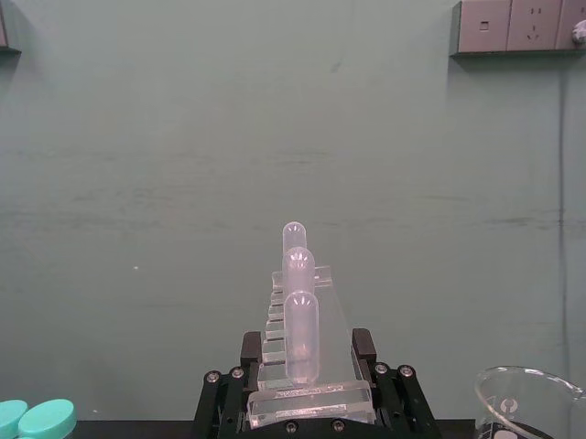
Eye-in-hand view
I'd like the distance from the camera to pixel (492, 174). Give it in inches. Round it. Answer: The camera sees pixel (492, 174) at a depth of 28 inches.
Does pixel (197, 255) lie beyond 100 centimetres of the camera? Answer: No
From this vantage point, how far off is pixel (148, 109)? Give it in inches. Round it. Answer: Pixel (148, 109) sits 27 inches from the camera.
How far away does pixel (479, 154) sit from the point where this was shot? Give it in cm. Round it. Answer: From the viewpoint of this photo, pixel (479, 154) is 69 centimetres away.
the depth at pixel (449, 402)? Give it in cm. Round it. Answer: The depth of pixel (449, 402) is 84 centimetres.
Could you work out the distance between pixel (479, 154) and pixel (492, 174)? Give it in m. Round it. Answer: The vector from pixel (479, 154) to pixel (492, 174) has a length of 0.05 metres.
